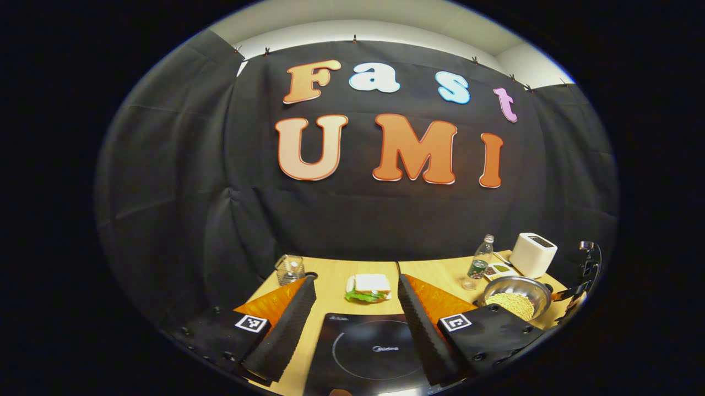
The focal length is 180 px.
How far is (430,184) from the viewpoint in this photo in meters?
0.633

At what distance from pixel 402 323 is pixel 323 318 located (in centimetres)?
20.2

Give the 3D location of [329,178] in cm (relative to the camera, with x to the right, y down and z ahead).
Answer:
(-8.6, -9.2, 66.6)

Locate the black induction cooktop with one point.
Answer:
[369,352]

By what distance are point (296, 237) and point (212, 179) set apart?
0.484 m

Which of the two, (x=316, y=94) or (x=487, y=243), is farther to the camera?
(x=316, y=94)

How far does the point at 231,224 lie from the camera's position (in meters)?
0.677

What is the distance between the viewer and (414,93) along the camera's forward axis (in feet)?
1.875

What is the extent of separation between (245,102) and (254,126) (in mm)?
169

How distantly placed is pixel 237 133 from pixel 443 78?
3.318 ft

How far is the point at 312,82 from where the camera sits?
602 mm

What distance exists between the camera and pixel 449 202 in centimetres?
63.6

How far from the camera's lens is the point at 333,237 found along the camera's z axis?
0.703 metres

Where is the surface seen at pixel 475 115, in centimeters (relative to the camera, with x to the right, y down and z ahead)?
(56.1, -43.7, 56.5)

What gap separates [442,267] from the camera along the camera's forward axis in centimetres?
59.8

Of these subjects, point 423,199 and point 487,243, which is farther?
point 423,199

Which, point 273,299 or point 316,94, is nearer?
point 273,299

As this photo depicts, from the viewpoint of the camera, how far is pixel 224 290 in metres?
0.544
